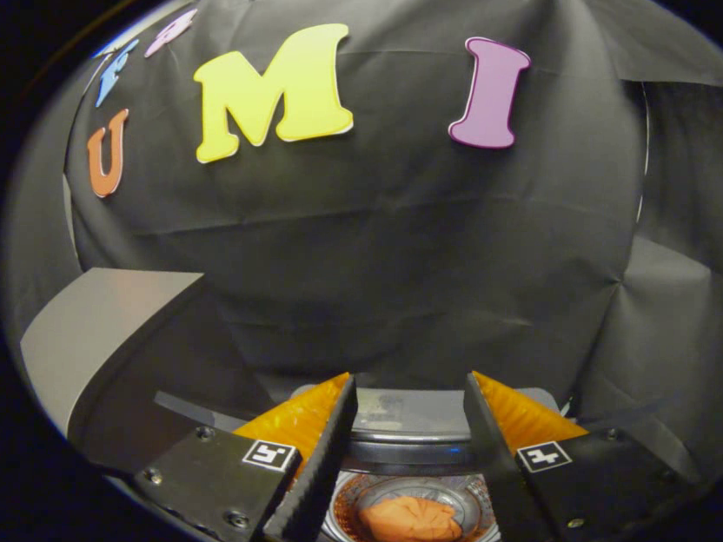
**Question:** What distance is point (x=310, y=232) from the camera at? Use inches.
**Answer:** I'd estimate 22.7 in.

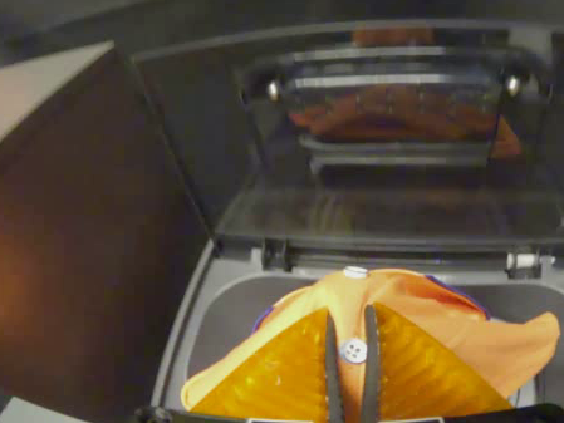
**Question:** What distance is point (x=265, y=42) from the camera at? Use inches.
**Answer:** I'd estimate 8.9 in.

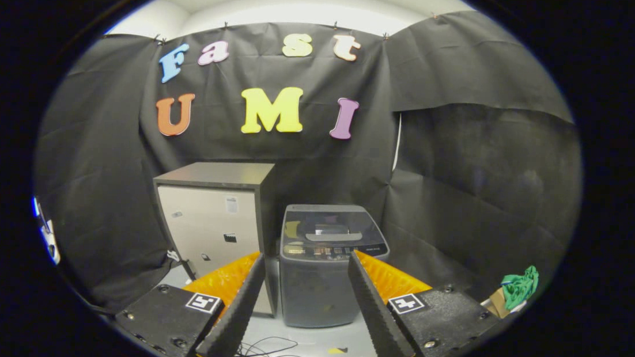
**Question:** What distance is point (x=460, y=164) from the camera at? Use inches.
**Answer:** I'd estimate 25.4 in.

